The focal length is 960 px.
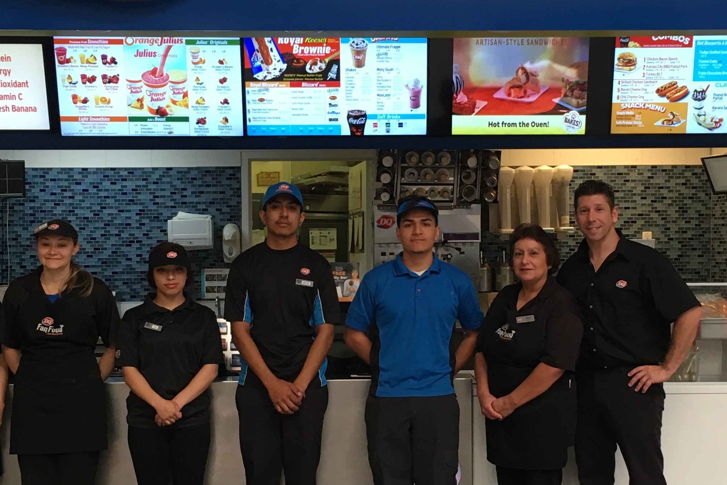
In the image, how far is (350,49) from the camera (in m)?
5.73

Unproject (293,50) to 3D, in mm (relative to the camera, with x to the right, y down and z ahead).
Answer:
(-425, -1161, 5727)

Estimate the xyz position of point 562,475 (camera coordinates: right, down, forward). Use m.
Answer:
(0.84, 0.97, 4.08)

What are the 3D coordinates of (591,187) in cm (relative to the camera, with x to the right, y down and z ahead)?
(89, -22, 373)

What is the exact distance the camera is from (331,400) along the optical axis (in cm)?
401

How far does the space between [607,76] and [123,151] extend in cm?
337

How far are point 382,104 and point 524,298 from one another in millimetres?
2456

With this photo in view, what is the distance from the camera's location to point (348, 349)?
16.0 feet

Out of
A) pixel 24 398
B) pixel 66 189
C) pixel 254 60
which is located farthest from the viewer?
pixel 66 189

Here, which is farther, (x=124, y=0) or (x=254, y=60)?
(x=254, y=60)

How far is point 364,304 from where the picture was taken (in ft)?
12.4

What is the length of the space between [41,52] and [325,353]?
305cm

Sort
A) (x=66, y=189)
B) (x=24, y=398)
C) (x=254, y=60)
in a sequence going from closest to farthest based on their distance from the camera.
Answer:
(x=24, y=398) < (x=254, y=60) < (x=66, y=189)

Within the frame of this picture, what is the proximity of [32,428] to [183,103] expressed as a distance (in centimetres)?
269

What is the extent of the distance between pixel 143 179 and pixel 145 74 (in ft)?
4.53

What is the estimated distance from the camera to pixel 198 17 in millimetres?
3934

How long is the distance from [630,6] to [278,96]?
2431 millimetres

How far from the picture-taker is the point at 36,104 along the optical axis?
18.9 ft

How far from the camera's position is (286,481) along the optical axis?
3764 millimetres

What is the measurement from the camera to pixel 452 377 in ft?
13.0

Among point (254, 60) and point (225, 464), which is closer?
point (225, 464)

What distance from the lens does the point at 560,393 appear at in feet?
12.0

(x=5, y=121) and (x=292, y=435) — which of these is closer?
(x=292, y=435)
